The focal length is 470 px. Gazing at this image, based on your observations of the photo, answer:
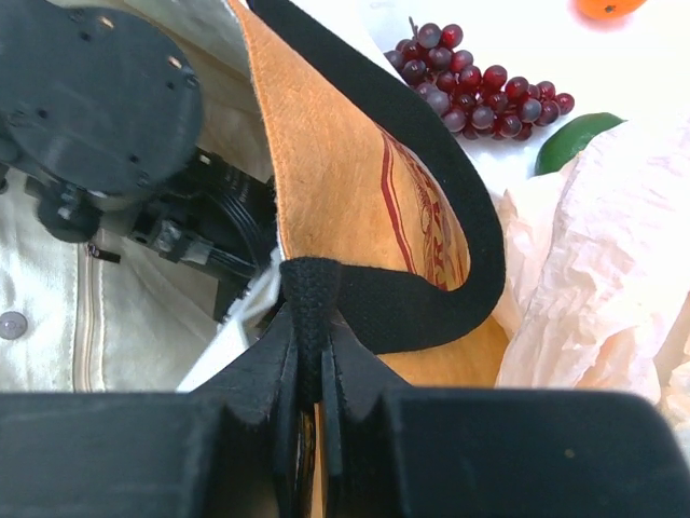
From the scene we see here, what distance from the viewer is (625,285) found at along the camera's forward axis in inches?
6.28

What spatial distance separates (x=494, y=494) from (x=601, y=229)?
165mm

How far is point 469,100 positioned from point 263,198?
0.850ft

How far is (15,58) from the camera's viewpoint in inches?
4.97

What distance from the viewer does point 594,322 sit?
15.8 centimetres

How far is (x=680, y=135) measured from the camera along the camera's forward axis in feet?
0.564

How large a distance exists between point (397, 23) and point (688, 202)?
0.352 meters

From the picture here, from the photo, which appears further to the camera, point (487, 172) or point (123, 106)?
point (487, 172)

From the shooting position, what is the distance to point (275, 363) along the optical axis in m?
0.094

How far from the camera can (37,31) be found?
0.424ft

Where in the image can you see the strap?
[405,308]

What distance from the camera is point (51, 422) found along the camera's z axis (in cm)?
3.0

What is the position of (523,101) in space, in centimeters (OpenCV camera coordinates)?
(15.5, -13.7, 41.4)

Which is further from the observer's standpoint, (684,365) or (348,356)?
(684,365)

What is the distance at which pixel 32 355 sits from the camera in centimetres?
26.1

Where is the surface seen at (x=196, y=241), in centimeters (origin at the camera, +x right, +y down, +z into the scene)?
(-6.9, -0.8, 21.5)

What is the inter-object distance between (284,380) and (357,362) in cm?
1.7

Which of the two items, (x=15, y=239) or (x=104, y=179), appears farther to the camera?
(x=15, y=239)
